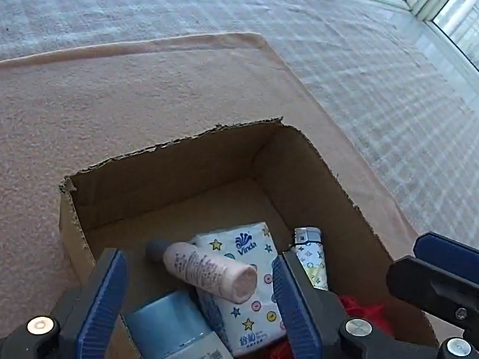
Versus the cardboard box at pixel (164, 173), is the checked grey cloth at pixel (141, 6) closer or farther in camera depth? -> Farther
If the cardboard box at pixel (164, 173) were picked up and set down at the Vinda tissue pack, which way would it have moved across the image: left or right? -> Right
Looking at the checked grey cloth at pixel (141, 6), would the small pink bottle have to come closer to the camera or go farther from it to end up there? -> Farther
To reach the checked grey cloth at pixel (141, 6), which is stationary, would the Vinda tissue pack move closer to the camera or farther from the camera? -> Farther
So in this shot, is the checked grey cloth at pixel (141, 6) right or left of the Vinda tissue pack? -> Left
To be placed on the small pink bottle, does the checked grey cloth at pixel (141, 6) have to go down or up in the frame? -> Down
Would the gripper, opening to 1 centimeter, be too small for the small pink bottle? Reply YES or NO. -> YES
